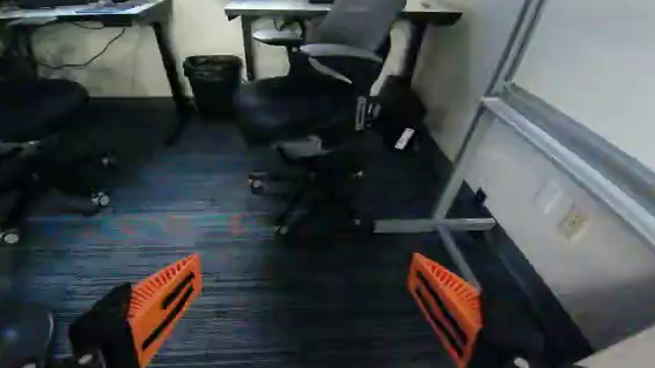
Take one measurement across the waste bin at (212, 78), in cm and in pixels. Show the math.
Physical span: about 41.6 cm
Endpoints: (212, 55), (212, 117)
Apparent span = 117 - 55 = 62 px
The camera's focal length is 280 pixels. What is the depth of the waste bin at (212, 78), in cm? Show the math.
Depth = focal length * physical span / apparent span = 280 * 41.6 / 62 = 187.9 cm
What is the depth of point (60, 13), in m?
1.31
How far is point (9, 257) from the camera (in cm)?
115.8
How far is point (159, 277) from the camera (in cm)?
14.6
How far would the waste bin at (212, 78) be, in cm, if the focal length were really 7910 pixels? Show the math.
Depth = focal length * physical span / apparent span = 7910 * 41.6 / 62 = 5307.4 cm
